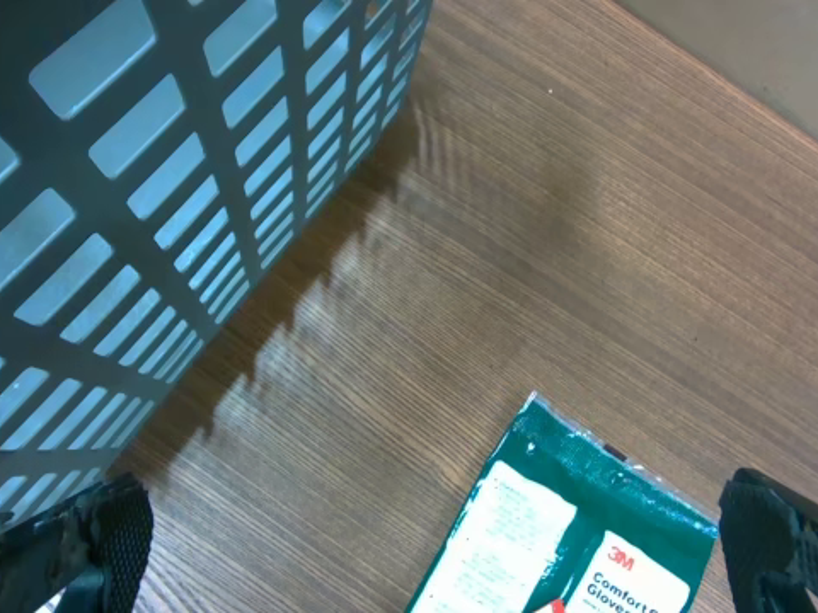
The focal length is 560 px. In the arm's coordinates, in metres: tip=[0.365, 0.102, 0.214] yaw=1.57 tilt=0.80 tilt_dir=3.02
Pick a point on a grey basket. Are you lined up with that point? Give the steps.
Grey basket: at (133, 133)
Where the gripper would land if it went straight down: (384, 499)
Gap right in the image ≈ -0.070 m
Gap up in the image ≈ 0.080 m
Image right, in the arm's axes = (cos(yaw), sin(yaw)) = (cos(1.57), sin(1.57)) = (0.001, 1.000)
Image up, in the arm's axes = (-sin(yaw), cos(yaw)) = (-1.000, 0.001)
Move = gap right · image right + gap up · image up = -0.070 · (0.001, 1.000) + 0.080 · (-1.000, 0.001) = (-0.080, -0.070) m
Goal = tip + move = (0.365, 0.102) + (-0.080, -0.070) = (0.285, 0.032) m
Distance to move = √((-0.080)² + (-0.070)²) = 0.106 m
Lined up (within 0.02 m)? 0.106 ≥ 0.02, so no
